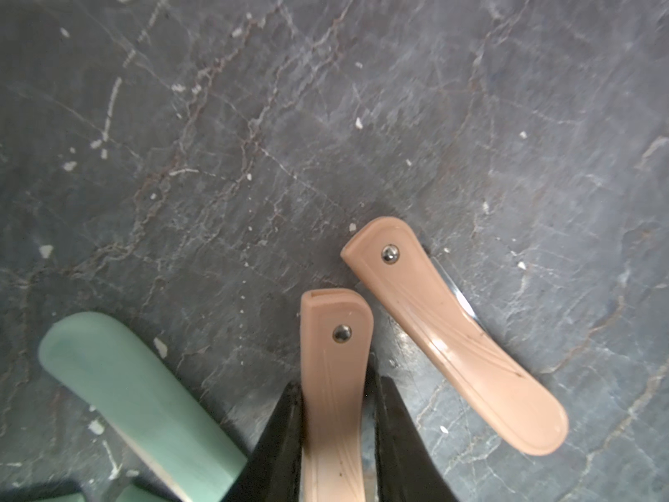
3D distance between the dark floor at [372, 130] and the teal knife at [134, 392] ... 0.11 metres
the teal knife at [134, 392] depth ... 0.10 metres
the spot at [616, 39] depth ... 0.08 metres
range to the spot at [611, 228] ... 0.10 metres
